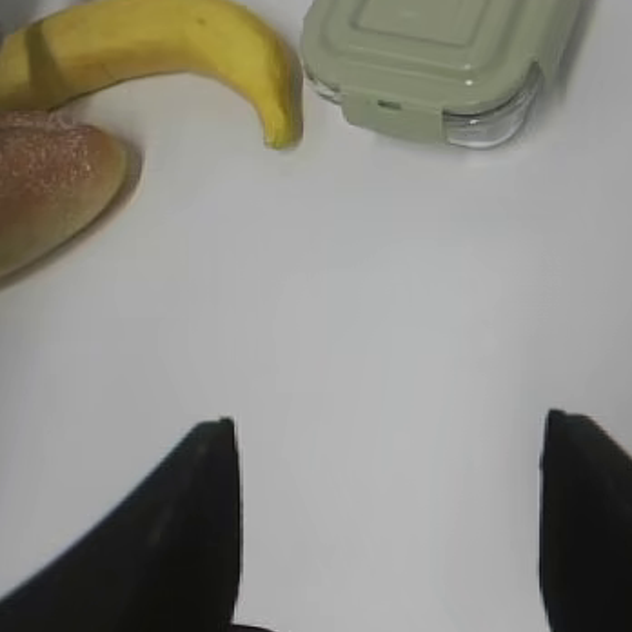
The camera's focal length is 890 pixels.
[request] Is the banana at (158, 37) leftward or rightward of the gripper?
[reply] Pretty sure it's left.
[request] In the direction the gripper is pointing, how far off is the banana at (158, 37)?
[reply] The banana at (158, 37): 0.336 m.
